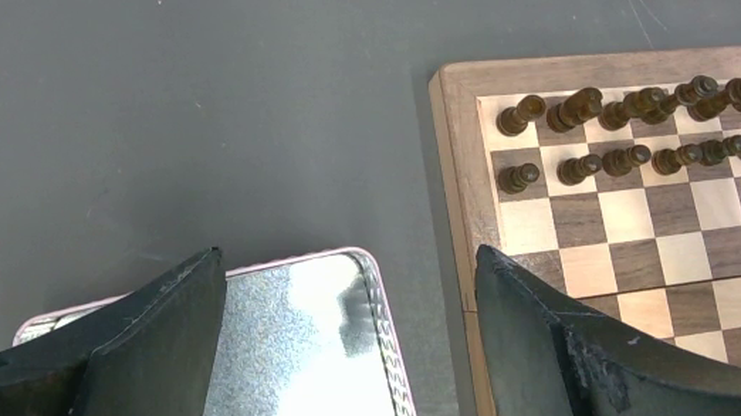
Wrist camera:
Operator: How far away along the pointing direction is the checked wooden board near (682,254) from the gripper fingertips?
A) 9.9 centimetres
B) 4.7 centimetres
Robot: A
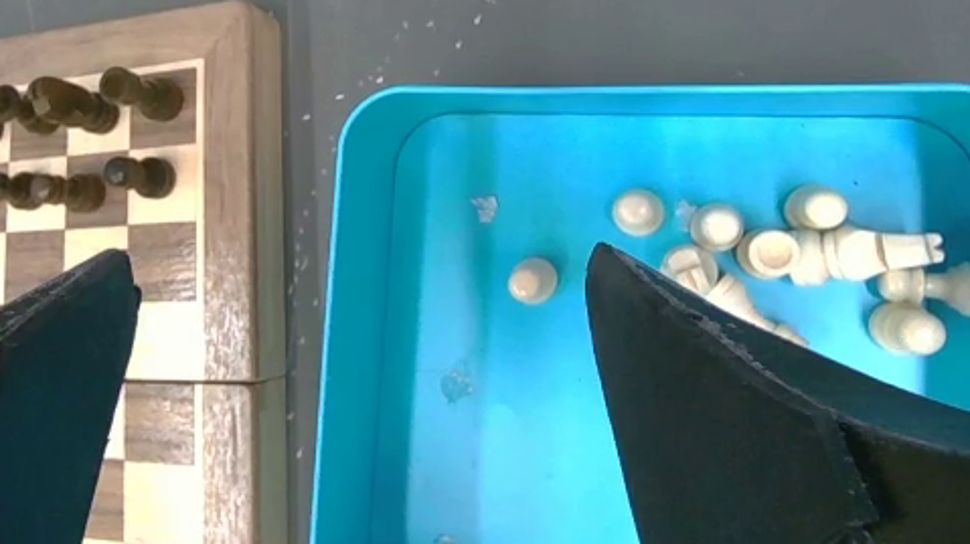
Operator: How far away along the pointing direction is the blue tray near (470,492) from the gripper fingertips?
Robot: 0.6 centimetres
